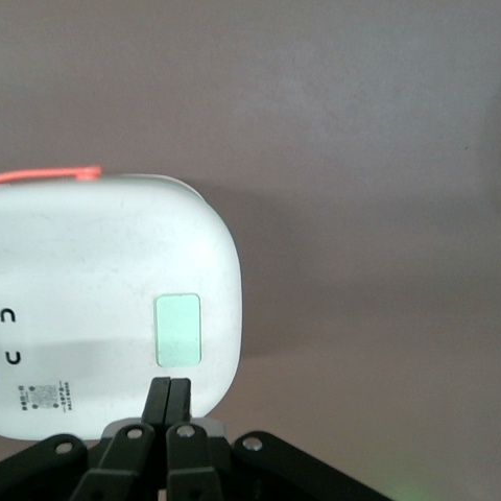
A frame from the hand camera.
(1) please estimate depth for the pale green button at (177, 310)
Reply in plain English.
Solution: Along the camera's viewing axis, the pale green button at (177, 310) is 22.7 cm out.
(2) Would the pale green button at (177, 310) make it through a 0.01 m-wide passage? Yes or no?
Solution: No
